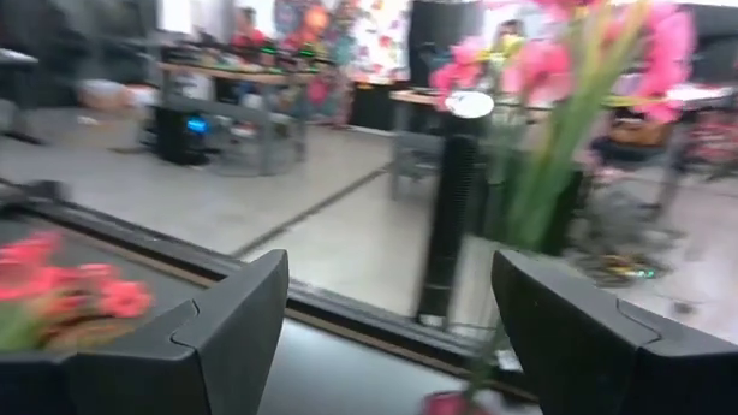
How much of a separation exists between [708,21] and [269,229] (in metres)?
2.949

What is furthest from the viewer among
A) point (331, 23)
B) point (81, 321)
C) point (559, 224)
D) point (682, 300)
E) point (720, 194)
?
point (331, 23)

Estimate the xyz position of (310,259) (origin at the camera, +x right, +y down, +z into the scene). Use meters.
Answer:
(-0.328, 0.289, 2.189)

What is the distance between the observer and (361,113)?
5.318 metres

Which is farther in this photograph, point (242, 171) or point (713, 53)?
point (242, 171)

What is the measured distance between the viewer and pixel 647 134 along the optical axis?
3.165 meters

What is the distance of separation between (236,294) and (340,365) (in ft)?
1.016

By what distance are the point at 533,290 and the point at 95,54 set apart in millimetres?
5812

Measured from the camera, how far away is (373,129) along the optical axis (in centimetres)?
535.7

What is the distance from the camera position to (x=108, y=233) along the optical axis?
0.512 metres

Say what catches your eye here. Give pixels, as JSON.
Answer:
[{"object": "stems", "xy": [558, 160]}]

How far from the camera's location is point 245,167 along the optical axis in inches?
141.02

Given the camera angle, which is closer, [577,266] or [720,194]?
[577,266]

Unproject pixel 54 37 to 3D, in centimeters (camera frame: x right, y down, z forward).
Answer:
(-343.8, -185.4, 413.8)

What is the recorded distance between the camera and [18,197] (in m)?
0.566

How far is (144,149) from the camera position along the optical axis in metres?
3.806

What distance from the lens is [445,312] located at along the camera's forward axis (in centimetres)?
138.5

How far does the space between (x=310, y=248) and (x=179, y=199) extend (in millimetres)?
1195
